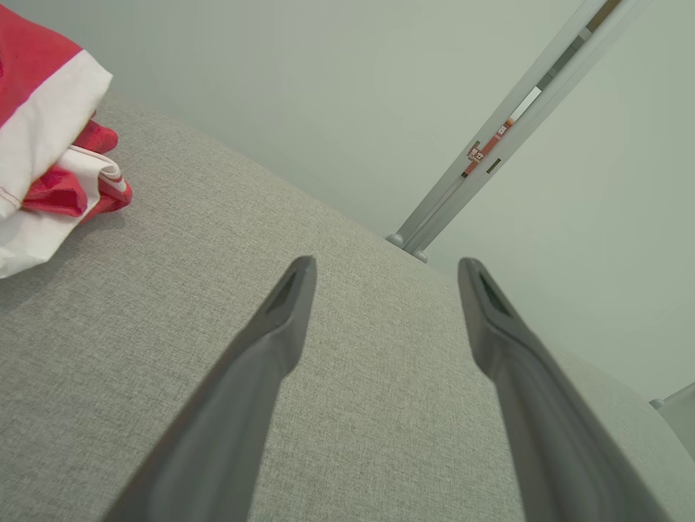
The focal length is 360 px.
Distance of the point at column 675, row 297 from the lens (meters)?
0.775 m.

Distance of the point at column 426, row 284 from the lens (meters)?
0.435 m.

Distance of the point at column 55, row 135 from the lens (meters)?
0.210 m.

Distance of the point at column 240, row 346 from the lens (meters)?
0.077 m.

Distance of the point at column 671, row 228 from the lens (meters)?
0.681 m.

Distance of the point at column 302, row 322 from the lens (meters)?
0.091 m.

